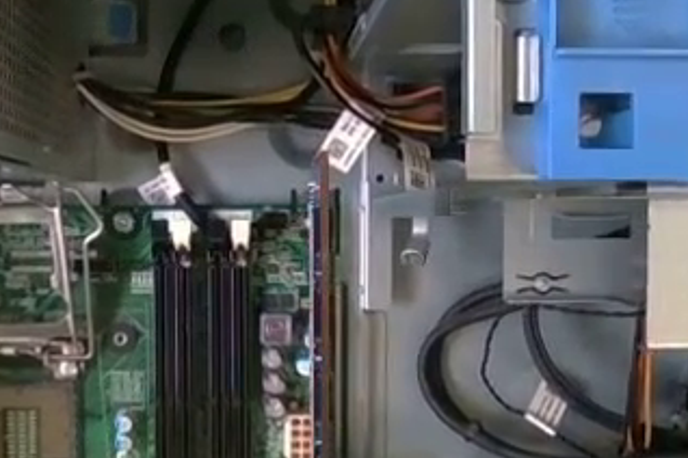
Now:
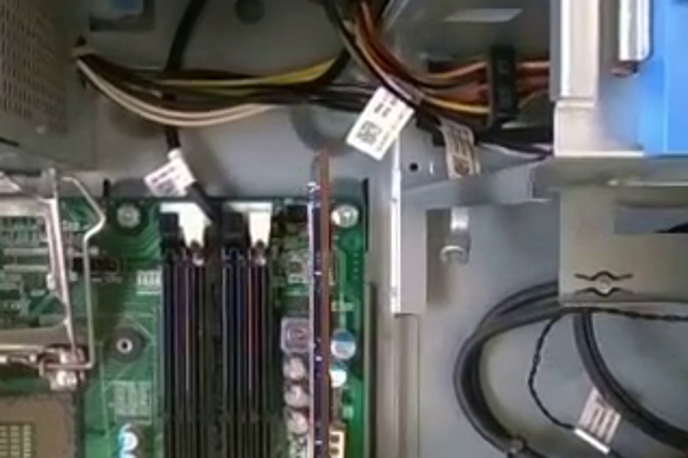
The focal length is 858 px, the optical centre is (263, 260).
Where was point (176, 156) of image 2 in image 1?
[166, 169]
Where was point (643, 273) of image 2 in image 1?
[578, 273]
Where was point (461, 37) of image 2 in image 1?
[418, 65]
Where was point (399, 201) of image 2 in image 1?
[367, 209]
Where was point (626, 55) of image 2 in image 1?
[522, 97]
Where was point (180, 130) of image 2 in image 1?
[170, 145]
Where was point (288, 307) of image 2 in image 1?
[267, 304]
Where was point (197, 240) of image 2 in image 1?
[185, 244]
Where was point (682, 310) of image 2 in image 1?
[611, 306]
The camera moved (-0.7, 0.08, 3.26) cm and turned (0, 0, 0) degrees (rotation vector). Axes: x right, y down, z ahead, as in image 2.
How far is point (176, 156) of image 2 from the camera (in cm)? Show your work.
Match in image 1: (166, 169)
Lens distortion: small
Corrected for the turn = (166, 169) rotated by (0, 0, 0) degrees = (166, 169)
Parallax in y = 169 - 156 = 13 px
Pixels from centre = 169 - 260 = -91 px
Depth = (focal length × move down - pixels from centre × move ahead) / parallax = (858 × 0.08 - (-91) × 3.26) / 13 = (68.64 - (-296.66)) / 13 = 365.3 / 13 = 28.1 cm
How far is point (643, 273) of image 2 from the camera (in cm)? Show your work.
Match in image 1: (578, 273)
Lens distortion: small
Corrected for the turn = (578, 273) rotated by (0, 0, 0) degrees = (578, 273)
Parallax in x = 578 - 643 = -65 px
Pixels from centre = 578 - 263 = 315 px
Depth = (focal length × move right - pixels from centre × move ahead) / parallax = (858 × (-0.7) - 315 × 3.26) / (-65) = (-600.6 - 1026.9) / (-65) = -1627.5 / (-65) = 25.0 cm
